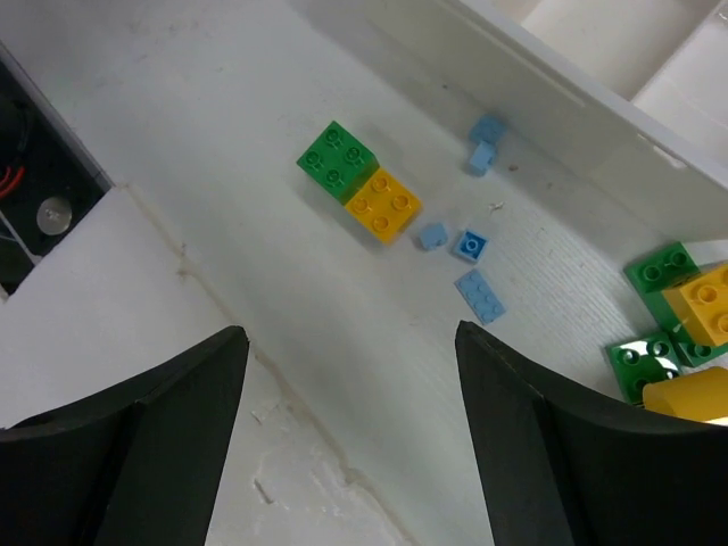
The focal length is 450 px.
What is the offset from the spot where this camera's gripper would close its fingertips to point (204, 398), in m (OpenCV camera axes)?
(-0.035, 0.011, -0.038)

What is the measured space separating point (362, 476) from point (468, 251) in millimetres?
153

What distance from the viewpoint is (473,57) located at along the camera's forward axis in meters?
0.24

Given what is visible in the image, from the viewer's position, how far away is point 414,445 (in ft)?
0.90

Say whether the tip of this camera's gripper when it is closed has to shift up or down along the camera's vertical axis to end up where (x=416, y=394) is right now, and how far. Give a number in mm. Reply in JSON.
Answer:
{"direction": "down", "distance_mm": 53}

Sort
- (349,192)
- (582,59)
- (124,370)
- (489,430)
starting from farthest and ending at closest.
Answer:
(124,370) > (582,59) > (349,192) > (489,430)

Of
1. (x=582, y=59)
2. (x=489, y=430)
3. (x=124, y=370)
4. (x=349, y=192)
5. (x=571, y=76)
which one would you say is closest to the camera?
(x=489, y=430)

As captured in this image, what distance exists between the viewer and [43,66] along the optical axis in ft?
1.16

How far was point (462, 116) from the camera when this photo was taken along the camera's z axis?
0.942ft

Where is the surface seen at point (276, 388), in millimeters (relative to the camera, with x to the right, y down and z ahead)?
(-58, 73, 292)

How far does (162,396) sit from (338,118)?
25.1cm

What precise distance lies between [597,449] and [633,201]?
0.766 feet

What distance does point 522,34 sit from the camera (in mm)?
192

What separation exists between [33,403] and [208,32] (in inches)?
11.84

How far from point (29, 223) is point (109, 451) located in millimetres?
347

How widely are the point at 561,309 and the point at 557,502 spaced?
0.21 metres

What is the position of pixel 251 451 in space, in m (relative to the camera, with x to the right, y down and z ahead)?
(-0.074, 0.114, 0.291)

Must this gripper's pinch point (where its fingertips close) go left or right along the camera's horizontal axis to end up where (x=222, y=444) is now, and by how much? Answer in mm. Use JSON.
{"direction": "left", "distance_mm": 35}

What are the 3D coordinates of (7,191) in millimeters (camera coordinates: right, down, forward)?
(-274, -64, 339)

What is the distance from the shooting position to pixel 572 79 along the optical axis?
186 millimetres

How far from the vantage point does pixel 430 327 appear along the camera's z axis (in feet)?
0.91

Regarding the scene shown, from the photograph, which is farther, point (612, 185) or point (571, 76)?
point (612, 185)

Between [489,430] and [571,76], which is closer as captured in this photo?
[489,430]

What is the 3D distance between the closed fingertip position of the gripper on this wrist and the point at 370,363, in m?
0.14

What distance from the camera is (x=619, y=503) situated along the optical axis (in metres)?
0.06

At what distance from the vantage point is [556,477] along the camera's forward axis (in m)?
0.07
